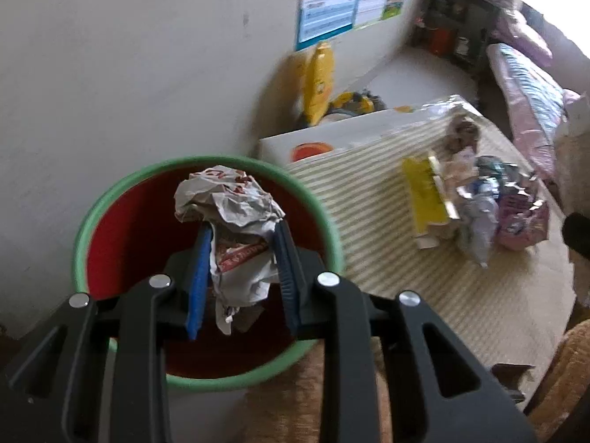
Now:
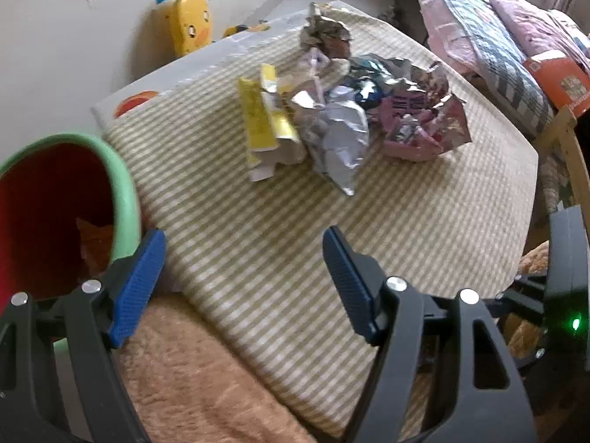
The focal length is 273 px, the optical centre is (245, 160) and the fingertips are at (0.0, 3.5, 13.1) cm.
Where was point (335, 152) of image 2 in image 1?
[479, 235]
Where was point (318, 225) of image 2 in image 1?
[455, 290]
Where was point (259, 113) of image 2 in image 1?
[431, 193]
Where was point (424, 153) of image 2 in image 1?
[521, 245]
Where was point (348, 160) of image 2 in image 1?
[486, 242]
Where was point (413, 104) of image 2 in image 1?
[519, 205]
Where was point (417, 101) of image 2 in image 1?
[522, 203]
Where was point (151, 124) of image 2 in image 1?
[332, 177]
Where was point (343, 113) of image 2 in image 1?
[487, 206]
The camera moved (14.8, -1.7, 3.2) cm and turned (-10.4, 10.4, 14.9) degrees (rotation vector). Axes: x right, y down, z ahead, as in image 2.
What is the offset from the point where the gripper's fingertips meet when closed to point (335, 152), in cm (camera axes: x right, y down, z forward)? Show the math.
Same point in image 1: (479, 235)
Lens distortion: too large to triangulate
Depth by eye ≈ 22.3 cm
Right of the camera ≈ 7.6 cm
Down from the camera ≈ -0.7 cm
From the fingertips = (right, down, depth) − fingertips = (7.6, -0.7, 22.3) − (0.0, 3.5, 13.1) = (7.6, -4.2, 9.2) cm
Between the fingers? no
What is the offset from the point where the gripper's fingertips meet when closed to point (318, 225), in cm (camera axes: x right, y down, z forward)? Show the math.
Same point in image 1: (455, 290)
Lens distortion: too large to triangulate
Depth by eye ≈ 23.4 cm
Right of the camera ≈ 6.5 cm
Down from the camera ≈ 5.9 cm
From the fingertips = (right, down, depth) − fingertips = (6.5, 5.9, 23.4) − (0.0, 3.5, 13.1) = (6.5, 2.4, 10.3) cm
Between the fingers? no
